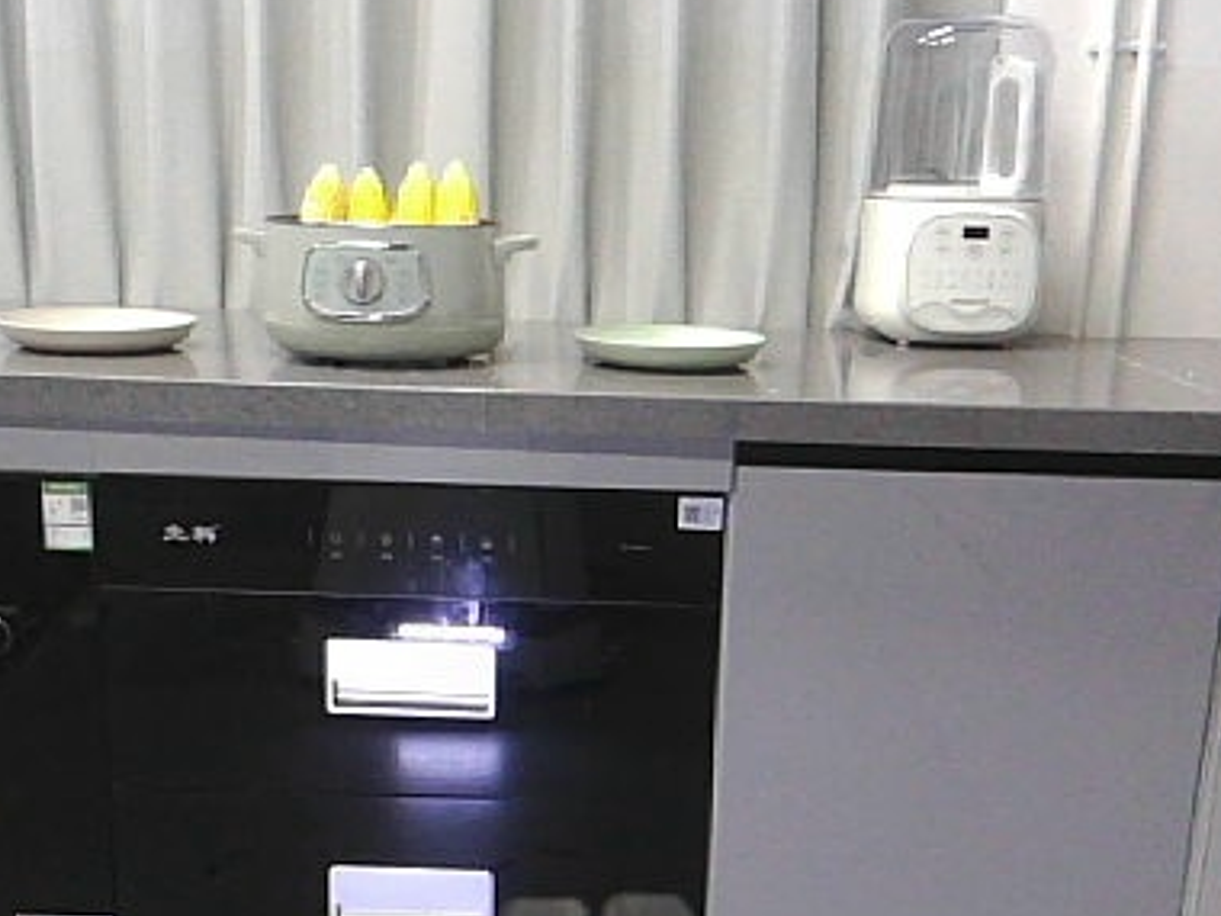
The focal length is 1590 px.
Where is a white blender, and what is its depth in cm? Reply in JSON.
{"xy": [955, 188], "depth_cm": 183.7}
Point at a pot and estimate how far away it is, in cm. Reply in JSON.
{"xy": [367, 290], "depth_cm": 149.3}
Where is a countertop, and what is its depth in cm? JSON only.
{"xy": [538, 380], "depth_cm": 149.9}
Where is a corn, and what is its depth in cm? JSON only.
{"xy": [371, 200], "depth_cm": 165.8}
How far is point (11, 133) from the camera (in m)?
2.006
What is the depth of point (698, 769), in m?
1.543
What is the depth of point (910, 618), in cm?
149.3
